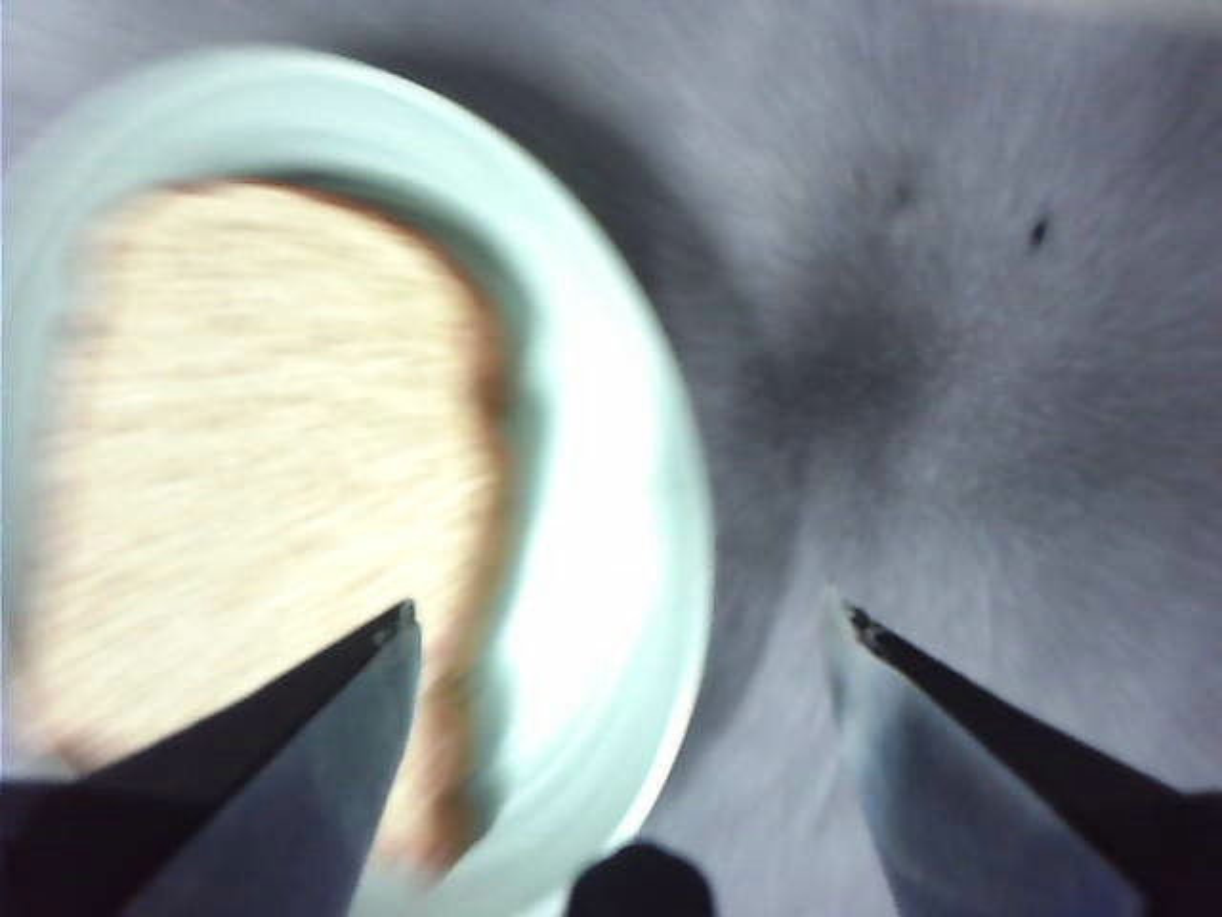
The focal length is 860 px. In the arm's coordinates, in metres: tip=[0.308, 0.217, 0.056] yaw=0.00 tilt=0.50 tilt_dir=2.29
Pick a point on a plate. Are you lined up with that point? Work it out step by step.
Plate: at (596, 654)
Spot straight below the gripper: (695, 584)
Gap right in the image: about -0.023 m
Gap up in the image: about -0.017 m
Image right, in the arm's axes = (cos(yaw), sin(yaw)) = (cos(0.00), sin(0.00)) = (1.000, 0.000)
Image up, in the arm's axes = (-sin(yaw), cos(yaw)) = (0.000, 1.000)
Move = gap right * image right + gap up * image up = -0.023 * (1.000, 0.000) + (-0.017) * (0.000, 1.000) = (-0.023, -0.017) m
New position = tip + move = (0.308, 0.217) + (-0.023, -0.017) = (0.285, 0.200) m
Length of the move = sqrt((-0.023)^2 + (-0.017)^2) = 0.029 m
Lined up (within 0.02 m)? 0.029 >= 0.02, so no
